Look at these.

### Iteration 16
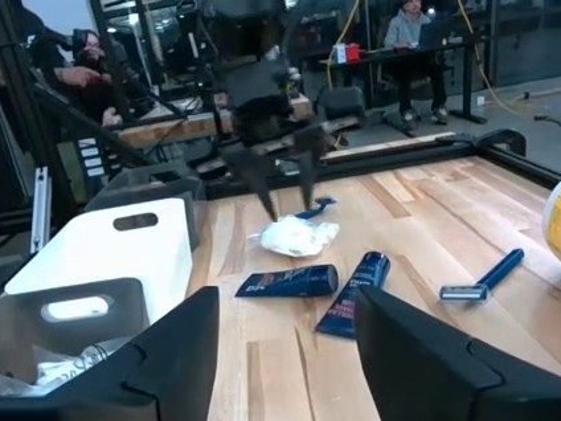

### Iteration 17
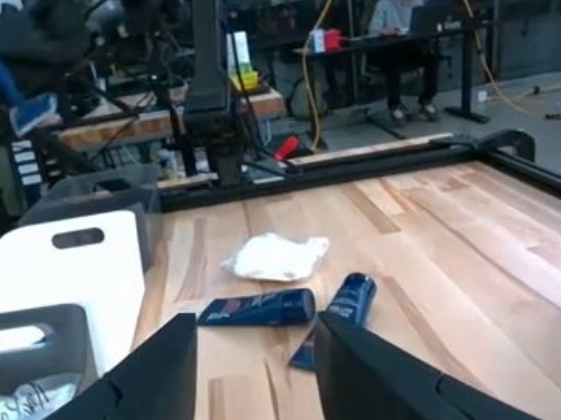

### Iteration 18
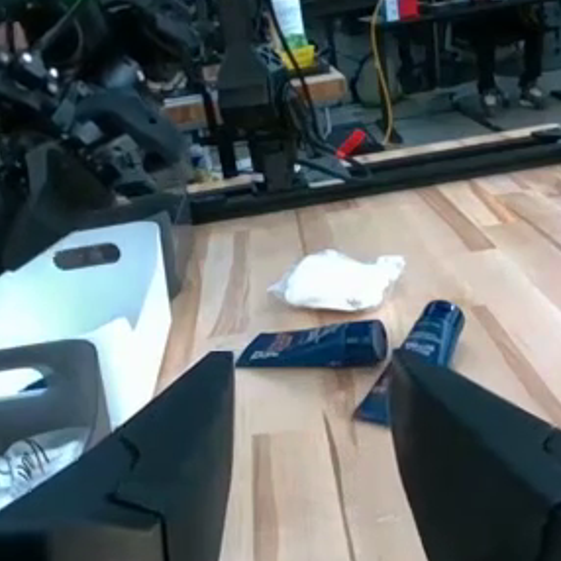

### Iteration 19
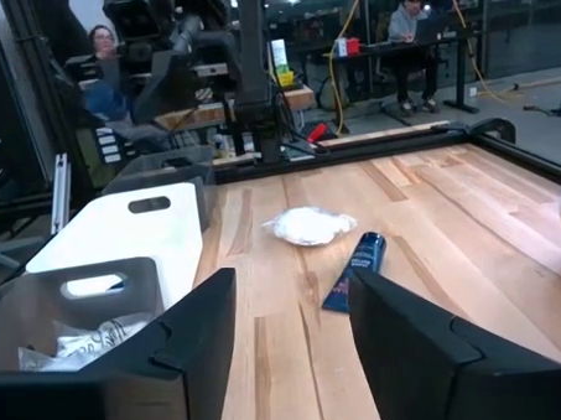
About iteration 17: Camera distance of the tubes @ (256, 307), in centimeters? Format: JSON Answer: {"value_cm": 43.3}
